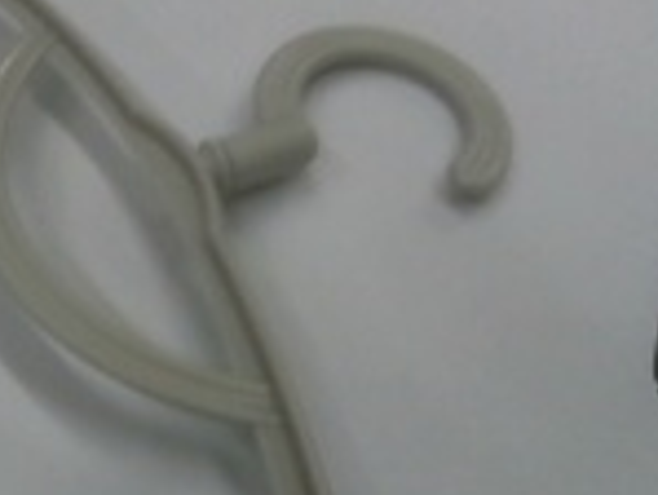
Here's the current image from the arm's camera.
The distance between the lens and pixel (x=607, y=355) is 8.7 inches.
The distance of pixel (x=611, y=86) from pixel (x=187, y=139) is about 4.6 inches.
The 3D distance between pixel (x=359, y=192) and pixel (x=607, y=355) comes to 2.6 inches.
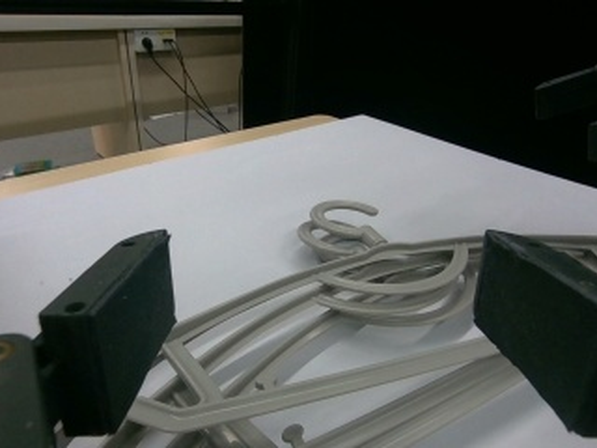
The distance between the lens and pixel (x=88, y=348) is 2.5 inches.
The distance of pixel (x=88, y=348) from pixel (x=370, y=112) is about 53.7 inches.
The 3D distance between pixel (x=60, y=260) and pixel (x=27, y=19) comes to 54.4 inches.
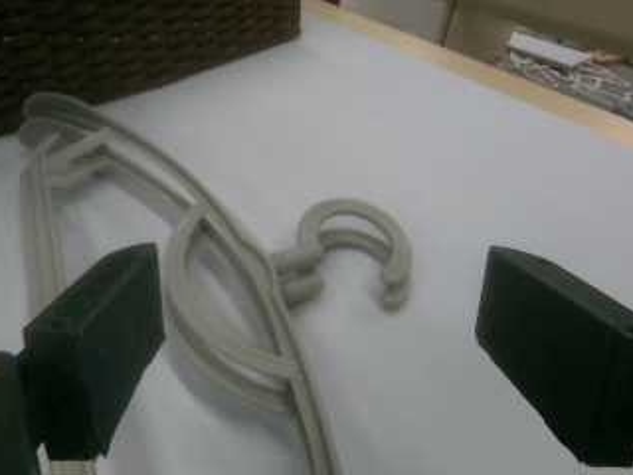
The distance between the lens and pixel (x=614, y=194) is 13.0 inches.
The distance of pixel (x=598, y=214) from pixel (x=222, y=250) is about 10.2 inches.
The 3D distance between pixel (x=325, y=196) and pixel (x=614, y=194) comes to 8.3 inches.
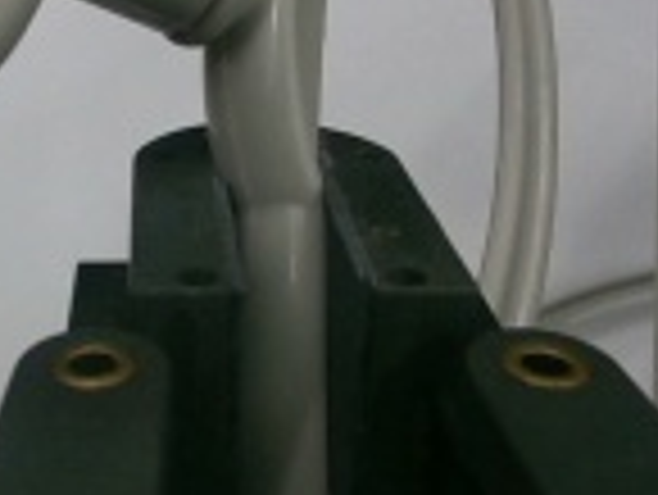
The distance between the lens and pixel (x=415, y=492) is 3.3 inches.
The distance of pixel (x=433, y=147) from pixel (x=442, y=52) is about 2.9 inches.
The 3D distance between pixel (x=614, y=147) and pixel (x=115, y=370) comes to 18.0 inches.
